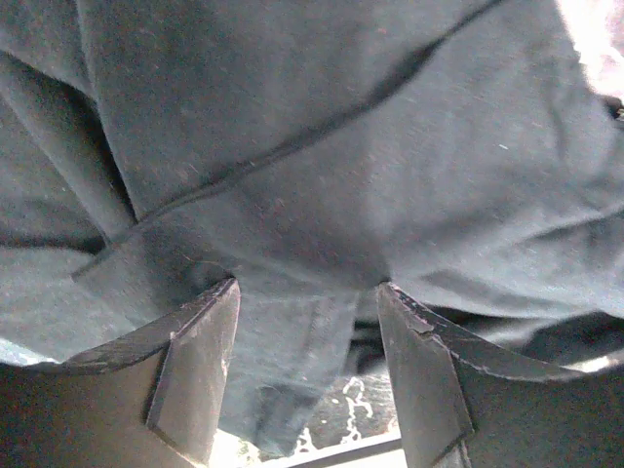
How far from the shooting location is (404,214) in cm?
14.5

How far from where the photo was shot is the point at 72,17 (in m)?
0.094

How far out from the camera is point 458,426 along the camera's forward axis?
7.0cm

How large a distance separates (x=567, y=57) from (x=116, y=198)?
0.156 metres

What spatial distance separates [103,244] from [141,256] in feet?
0.053

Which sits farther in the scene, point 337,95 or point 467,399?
point 337,95

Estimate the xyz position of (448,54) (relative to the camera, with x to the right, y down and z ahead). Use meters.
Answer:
(0.041, -0.055, 0.113)

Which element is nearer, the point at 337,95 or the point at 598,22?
the point at 337,95

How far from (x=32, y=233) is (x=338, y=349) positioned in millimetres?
140

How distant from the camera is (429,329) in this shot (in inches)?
3.78

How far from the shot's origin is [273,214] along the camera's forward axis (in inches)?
5.37

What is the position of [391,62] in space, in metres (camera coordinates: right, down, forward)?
(0.023, -0.052, 0.112)

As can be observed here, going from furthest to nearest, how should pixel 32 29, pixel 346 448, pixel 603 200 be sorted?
1. pixel 346 448
2. pixel 603 200
3. pixel 32 29

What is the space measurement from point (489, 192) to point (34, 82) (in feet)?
0.488

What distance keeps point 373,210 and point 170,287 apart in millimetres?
85

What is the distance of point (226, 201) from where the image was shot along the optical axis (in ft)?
0.426

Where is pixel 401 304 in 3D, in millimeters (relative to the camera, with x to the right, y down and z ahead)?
(28, 21, 121)

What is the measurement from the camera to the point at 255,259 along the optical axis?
0.148 meters

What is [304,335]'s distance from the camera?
0.186 meters

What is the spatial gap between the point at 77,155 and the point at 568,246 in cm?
18.9

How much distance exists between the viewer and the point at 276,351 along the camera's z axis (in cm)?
19.2

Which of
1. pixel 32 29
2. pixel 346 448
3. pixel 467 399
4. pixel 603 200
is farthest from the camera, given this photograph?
pixel 346 448

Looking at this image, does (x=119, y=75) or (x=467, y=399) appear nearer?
(x=467, y=399)
